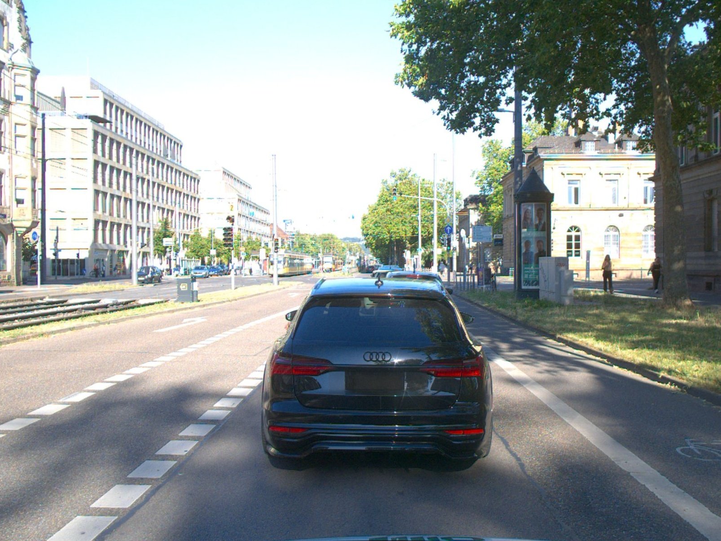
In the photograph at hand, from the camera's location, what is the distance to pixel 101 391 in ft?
29.0

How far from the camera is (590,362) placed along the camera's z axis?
12.2m

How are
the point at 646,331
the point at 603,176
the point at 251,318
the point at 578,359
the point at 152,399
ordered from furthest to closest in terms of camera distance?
1. the point at 603,176
2. the point at 251,318
3. the point at 646,331
4. the point at 578,359
5. the point at 152,399

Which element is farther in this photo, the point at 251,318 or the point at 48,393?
the point at 251,318

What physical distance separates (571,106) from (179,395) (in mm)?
18829

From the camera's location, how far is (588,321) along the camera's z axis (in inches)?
720

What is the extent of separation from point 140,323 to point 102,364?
8.12 metres

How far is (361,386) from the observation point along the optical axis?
5212 mm

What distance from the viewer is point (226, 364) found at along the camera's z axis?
11.5m

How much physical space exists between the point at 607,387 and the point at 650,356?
7.85ft

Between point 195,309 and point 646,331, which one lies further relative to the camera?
point 195,309

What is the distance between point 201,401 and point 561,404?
165 inches

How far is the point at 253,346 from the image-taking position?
14.0 m

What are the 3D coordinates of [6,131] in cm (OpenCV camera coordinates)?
(-2504, -936, 5251)

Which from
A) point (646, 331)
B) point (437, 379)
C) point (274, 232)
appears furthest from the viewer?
point (274, 232)

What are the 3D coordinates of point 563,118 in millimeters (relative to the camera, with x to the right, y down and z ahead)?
(7387, -5269, 26130)

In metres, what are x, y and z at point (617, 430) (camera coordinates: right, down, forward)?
(2.50, 1.49, 7.01)

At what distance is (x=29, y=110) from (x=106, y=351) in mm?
47062

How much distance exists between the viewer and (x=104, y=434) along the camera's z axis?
22.3 ft

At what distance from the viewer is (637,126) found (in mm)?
24610

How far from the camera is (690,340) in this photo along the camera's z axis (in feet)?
43.2

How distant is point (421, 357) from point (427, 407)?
0.34 m

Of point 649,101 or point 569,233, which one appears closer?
point 649,101
